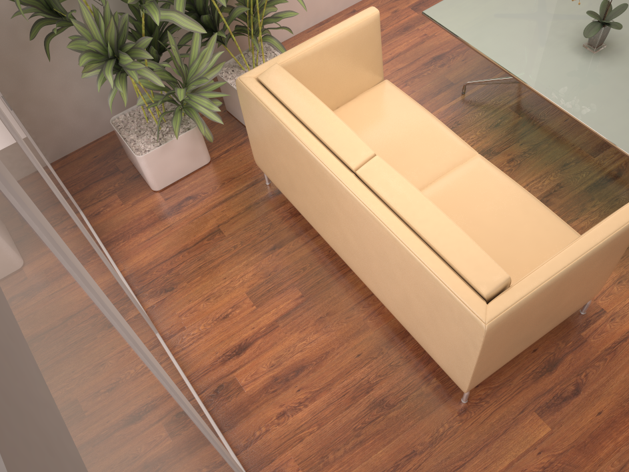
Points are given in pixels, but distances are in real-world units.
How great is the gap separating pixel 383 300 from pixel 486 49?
1523 mm

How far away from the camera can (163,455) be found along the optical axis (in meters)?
0.65

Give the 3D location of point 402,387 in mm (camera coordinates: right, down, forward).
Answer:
(428, 729, 2791)

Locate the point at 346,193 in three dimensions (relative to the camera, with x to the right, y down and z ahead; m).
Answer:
(0.14, -0.18, 2.55)

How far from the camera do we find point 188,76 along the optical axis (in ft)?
10.9

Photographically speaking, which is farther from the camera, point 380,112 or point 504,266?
point 380,112

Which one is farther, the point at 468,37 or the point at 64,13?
the point at 468,37

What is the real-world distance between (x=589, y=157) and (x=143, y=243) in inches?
105

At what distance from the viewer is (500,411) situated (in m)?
2.67

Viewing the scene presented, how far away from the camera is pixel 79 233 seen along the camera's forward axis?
188 cm

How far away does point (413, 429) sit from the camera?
8.73 feet

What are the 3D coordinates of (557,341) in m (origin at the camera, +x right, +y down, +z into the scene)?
(1.19, 0.52, 2.86)

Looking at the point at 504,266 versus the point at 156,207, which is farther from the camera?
the point at 156,207

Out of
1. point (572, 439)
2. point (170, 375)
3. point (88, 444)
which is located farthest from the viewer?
point (572, 439)

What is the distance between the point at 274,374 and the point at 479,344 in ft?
3.71

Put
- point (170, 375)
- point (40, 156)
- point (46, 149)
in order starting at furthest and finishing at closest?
1. point (46, 149)
2. point (40, 156)
3. point (170, 375)

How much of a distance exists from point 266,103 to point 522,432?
6.37 ft

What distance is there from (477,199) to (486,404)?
981 millimetres

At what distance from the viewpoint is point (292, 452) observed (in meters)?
2.65

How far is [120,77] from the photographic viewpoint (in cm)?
305

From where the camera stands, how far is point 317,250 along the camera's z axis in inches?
131

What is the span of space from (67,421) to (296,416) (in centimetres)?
251

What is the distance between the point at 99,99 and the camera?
3883 mm
